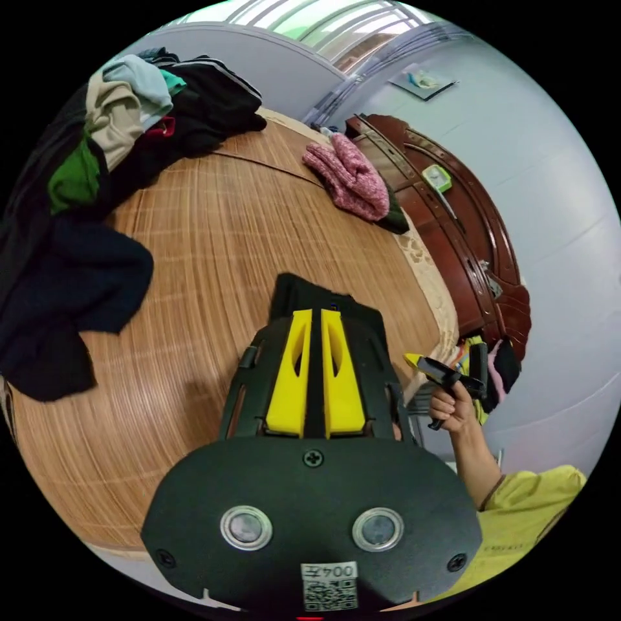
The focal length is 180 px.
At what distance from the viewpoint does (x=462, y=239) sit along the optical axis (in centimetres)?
99.4

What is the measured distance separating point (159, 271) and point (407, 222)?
1330 mm

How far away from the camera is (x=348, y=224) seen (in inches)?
28.35

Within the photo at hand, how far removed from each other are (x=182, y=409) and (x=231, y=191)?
50.9cm

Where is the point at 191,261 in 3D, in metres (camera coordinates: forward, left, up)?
(0.286, 0.224, 0.102)

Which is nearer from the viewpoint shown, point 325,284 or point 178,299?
point 178,299

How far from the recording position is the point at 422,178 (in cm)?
109.9

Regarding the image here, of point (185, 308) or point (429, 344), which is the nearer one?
point (185, 308)

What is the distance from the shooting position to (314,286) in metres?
0.422

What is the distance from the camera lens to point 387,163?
123.4cm

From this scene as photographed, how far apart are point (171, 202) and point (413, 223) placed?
1482mm

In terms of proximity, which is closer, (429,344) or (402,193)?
(429,344)

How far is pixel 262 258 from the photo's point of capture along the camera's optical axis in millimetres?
386

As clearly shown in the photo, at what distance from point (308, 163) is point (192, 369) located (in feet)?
3.035

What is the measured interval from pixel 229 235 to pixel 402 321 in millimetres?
671

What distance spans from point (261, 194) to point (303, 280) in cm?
31.1

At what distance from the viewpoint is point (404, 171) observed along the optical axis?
116.8 cm

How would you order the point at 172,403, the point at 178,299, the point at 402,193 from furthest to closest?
1. the point at 402,193
2. the point at 178,299
3. the point at 172,403

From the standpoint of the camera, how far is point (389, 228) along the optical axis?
3.372ft

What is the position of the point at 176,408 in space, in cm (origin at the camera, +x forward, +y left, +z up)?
(20.0, 19.5, -13.2)

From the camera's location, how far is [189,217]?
30.2 cm

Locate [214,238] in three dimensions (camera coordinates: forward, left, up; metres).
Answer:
(0.329, 0.203, 0.163)

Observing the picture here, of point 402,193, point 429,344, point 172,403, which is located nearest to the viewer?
point 172,403
